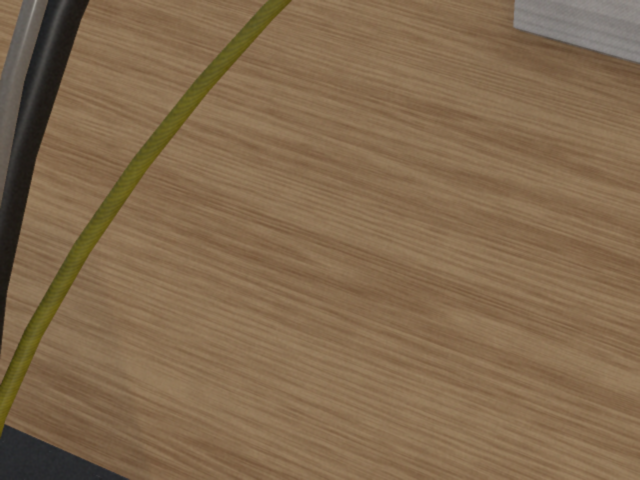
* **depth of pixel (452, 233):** 537 millimeters
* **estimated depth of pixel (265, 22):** 385 millimeters
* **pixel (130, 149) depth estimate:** 575 millimeters
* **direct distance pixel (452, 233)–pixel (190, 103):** 181 millimeters
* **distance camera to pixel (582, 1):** 609 millimeters
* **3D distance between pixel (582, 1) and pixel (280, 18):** 108 millimeters
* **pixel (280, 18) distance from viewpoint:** 641 millimeters
